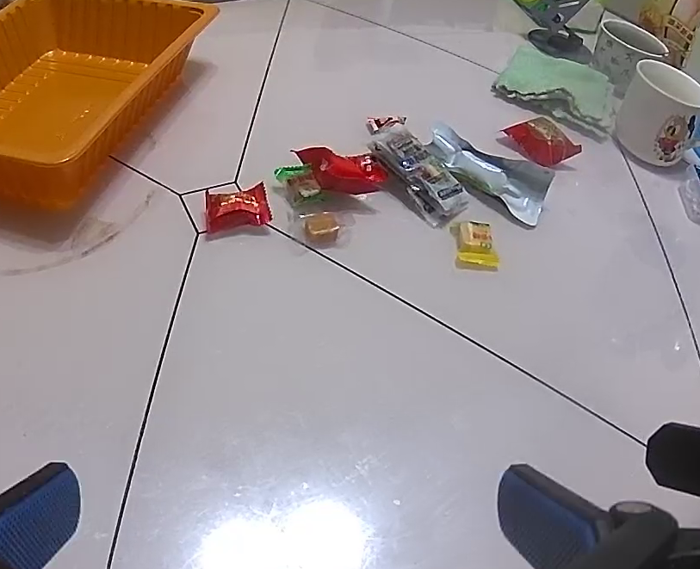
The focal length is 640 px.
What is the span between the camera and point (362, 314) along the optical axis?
16.33 inches

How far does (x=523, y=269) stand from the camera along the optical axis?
1.531 feet

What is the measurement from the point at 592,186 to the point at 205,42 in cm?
41.6

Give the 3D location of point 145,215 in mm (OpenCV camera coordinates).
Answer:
(-147, -51, 448)

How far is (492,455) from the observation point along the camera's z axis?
1.174ft

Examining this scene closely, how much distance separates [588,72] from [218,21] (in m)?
0.42

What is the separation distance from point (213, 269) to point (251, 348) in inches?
2.73

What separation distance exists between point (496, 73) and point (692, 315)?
350 mm

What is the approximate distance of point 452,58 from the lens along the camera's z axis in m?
0.68

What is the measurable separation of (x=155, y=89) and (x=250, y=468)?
13.55 inches

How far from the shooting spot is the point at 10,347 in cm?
35.5

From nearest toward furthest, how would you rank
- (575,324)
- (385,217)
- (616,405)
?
(616,405) < (575,324) < (385,217)

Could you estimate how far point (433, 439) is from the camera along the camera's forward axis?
36.1cm

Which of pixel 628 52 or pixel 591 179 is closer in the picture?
pixel 591 179

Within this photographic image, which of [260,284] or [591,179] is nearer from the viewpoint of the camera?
[260,284]

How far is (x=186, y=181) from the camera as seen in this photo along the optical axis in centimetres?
47.8

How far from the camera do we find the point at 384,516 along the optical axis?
1.061 ft

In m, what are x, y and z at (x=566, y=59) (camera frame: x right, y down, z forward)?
(0.275, -0.281, 0.740)

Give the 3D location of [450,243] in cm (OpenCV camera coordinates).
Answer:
(7.5, -3.1, 47.2)

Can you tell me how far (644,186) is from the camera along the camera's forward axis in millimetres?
574

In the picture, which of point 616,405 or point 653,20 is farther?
point 653,20

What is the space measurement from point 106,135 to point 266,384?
22.8 centimetres

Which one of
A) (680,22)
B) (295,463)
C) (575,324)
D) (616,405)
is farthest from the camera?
(680,22)
